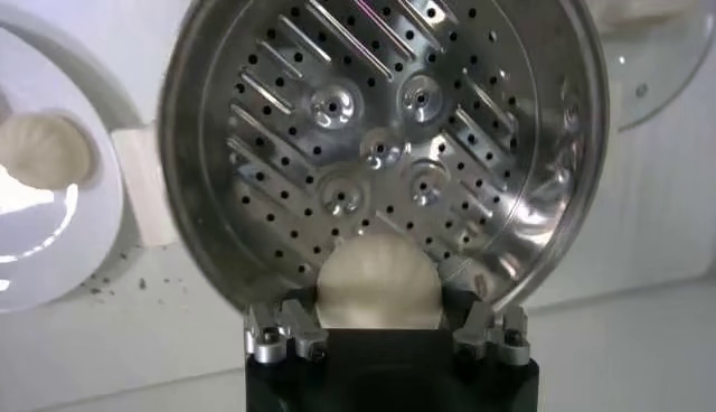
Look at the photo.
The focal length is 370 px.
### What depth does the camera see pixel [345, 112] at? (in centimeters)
28.8 cm

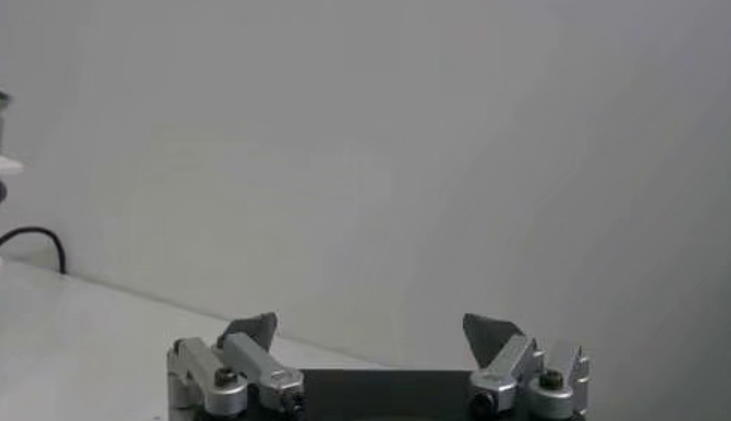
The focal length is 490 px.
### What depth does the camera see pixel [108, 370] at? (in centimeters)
42.6 cm

